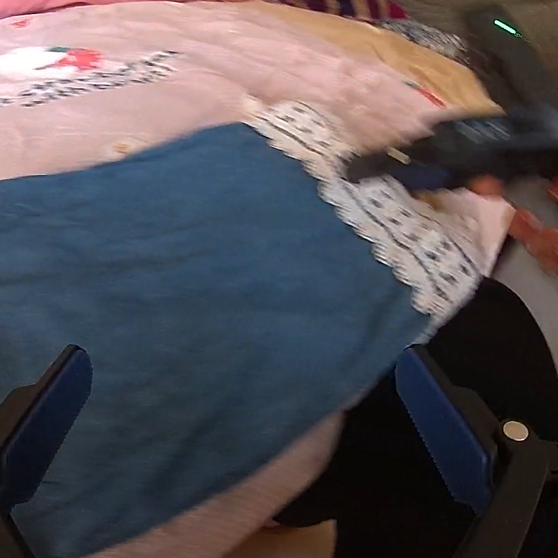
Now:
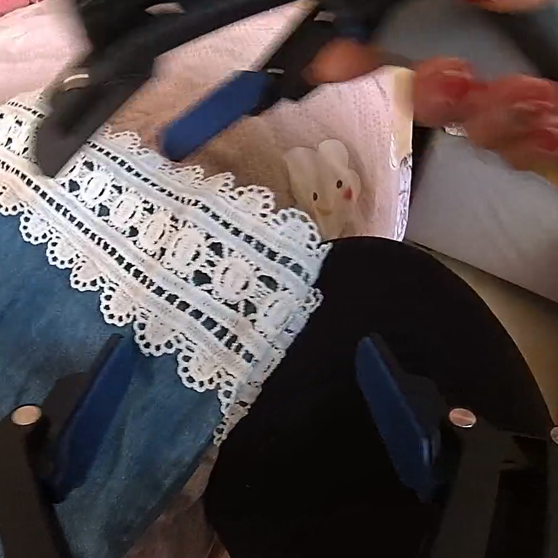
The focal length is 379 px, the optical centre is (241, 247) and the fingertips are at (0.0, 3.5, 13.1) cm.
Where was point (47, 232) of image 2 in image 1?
[342, 200]
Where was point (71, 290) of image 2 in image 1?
[355, 237]
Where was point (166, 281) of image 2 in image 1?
[418, 252]
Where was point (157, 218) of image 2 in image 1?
[411, 220]
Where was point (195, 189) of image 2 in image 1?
[431, 214]
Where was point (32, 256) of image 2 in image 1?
[326, 209]
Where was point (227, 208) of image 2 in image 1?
[447, 229]
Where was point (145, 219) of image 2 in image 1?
[403, 218]
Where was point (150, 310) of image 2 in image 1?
[405, 262]
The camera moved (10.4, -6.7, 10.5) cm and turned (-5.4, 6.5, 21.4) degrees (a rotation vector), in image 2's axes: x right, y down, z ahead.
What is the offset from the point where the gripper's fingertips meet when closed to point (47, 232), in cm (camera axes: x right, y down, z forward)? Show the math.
Same point in image 1: (342, 200)
Lens distortion: too large to triangulate
Estimated depth ≈ 14.4 cm
Right of the camera ≈ -8.1 cm
Down from the camera ≈ -0.6 cm
From the fingertips = (right, down, depth) − fingertips = (-8.1, -0.6, 14.4) − (0.0, 3.5, 13.1) = (-8.1, -4.1, 1.3) cm
Between the fingers? no
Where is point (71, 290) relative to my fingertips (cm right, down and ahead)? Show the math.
Same point in image 1: (355, 237)
Lens distortion: too large to triangulate
Estimated depth ≈ 13.3 cm
Right of the camera ≈ -6.4 cm
Down from the camera ≈ 1.7 cm
From the fingertips = (right, down, depth) − fingertips = (-6.4, 1.7, 13.3) − (0.0, 3.5, 13.1) = (-6.4, -1.8, 0.2) cm
Between the fingers? no
